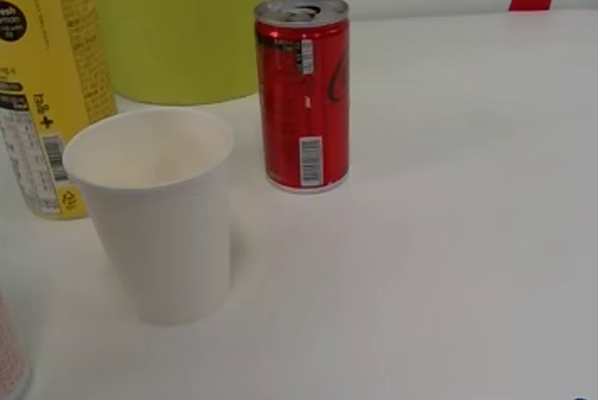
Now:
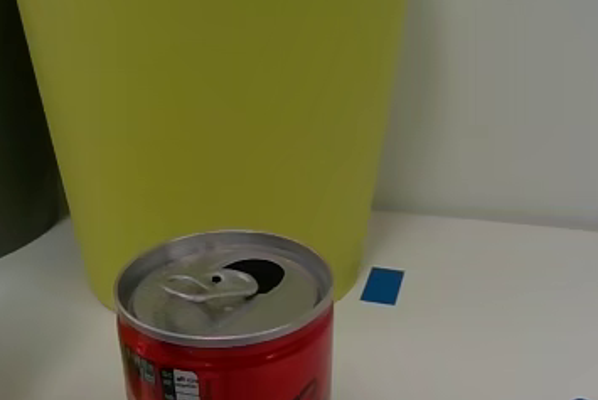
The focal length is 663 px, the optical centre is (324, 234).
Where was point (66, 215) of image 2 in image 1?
hidden
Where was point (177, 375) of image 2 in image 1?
[303, 42]
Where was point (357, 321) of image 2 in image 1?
hidden
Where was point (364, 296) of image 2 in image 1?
hidden
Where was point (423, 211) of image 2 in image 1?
hidden
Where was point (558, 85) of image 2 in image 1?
out of view
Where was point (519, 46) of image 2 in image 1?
out of view
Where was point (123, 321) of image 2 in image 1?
[272, 27]
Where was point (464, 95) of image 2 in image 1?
out of view
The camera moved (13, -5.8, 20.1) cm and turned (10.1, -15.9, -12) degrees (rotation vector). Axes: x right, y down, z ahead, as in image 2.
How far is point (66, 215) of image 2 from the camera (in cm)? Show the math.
Match in image 1: hidden, so can't triangulate
Depth ≈ 43.8 cm
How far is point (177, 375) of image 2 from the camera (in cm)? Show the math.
Match in image 1: (303, 42)
Lens distortion: small
With the camera's turn undone = (303, 42) rotated by (-10.1, 15.9, 12) degrees = (516, 178)
Shift in x = 516 - 177 = 339 px
Pixels from centre = 516 - 324 = 192 px
Depth = (focal length × move right - pixels from centre × move ahead) / shift = (663 × 13 - 192 × 20.1) / 339 = (8619 - 3859.2) / 339 = 4759.8 / 339 = 14.0 cm
